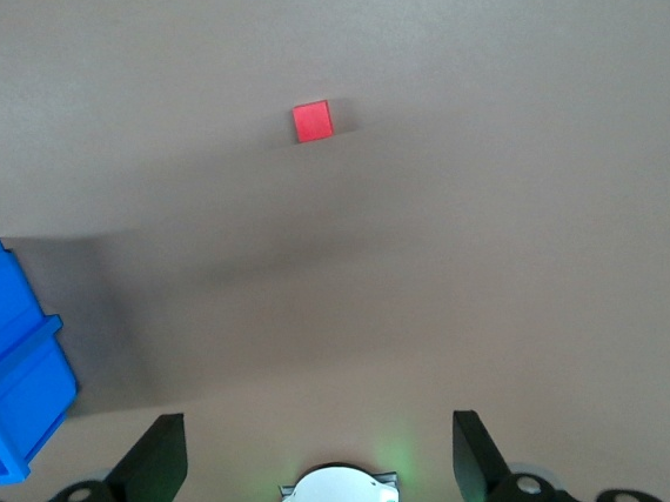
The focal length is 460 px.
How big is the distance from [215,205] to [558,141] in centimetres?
39.7

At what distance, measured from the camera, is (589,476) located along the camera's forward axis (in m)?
0.68

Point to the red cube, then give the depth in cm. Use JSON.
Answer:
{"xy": [310, 122], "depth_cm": 47.0}

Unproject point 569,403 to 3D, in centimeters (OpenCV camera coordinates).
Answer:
(33.3, 21.7, 62.9)

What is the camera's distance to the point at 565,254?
1.783 feet

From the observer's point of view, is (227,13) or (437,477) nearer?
(227,13)

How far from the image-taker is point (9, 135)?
52.3 cm

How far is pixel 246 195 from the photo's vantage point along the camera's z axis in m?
0.54

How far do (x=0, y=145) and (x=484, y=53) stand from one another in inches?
21.48

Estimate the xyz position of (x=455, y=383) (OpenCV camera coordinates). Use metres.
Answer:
(0.167, 0.184, 0.624)

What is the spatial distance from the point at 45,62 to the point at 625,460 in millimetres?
925

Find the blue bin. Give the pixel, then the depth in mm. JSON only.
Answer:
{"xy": [11, 357], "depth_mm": 531}

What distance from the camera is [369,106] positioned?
0.49 m

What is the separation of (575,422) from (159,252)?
0.62m

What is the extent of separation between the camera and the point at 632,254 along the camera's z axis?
1.768 ft

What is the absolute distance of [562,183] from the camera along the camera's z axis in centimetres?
51.1

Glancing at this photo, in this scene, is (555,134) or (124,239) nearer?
(555,134)

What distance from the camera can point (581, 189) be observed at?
0.51 meters

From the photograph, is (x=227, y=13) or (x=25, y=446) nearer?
(x=227, y=13)
